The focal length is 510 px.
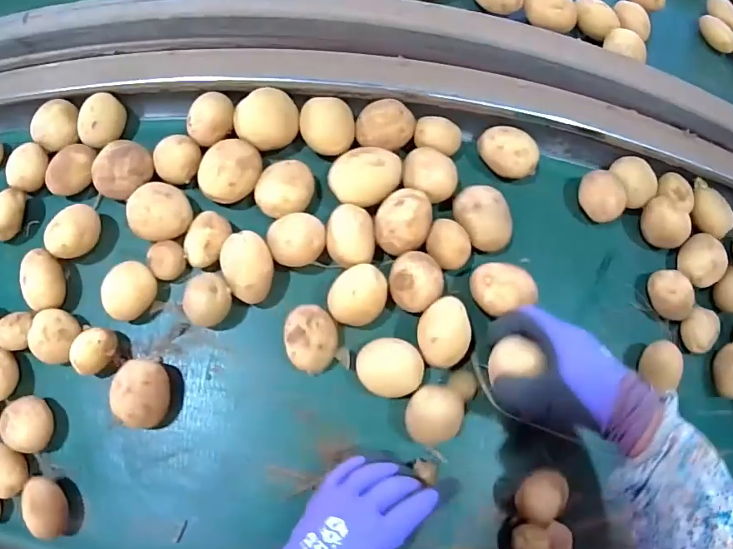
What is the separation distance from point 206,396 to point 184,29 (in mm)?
375

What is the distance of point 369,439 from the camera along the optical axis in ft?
1.44

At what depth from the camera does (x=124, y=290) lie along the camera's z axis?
0.42 m

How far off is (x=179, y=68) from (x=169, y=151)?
0.299 feet

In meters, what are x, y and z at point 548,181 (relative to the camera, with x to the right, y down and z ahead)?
(0.192, -0.103, 0.514)

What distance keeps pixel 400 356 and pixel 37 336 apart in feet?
1.08

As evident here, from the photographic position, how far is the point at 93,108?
0.46 metres

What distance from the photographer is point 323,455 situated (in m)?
0.43

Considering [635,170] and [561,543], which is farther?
[635,170]

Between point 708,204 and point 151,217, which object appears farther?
point 708,204

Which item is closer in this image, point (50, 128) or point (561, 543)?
point (561, 543)

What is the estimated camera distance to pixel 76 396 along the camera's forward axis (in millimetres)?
431

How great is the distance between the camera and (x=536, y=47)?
451 millimetres

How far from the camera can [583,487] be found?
0.45m

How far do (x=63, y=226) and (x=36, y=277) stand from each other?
0.06 metres

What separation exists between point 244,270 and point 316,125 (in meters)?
0.16

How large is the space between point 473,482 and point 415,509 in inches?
3.92

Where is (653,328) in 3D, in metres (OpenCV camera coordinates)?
(0.310, 0.044, 0.486)

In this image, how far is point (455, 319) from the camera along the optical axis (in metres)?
0.42

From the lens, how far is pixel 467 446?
0.44 metres

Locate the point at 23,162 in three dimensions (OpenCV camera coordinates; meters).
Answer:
(-0.350, -0.137, 0.444)
